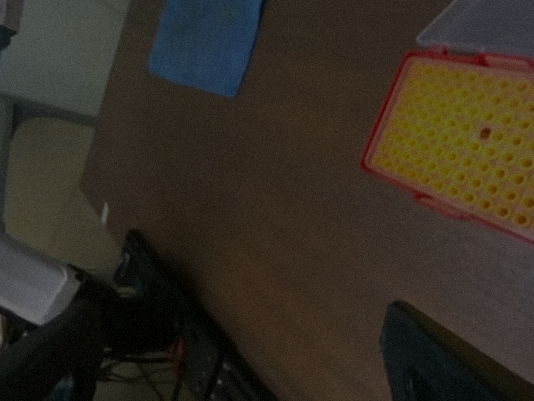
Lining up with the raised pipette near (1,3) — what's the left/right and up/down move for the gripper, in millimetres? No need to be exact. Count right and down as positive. [-235, -44]
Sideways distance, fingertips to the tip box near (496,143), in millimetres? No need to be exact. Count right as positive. +136
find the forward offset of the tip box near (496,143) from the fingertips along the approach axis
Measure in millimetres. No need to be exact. 131
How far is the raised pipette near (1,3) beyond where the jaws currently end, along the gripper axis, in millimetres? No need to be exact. 340
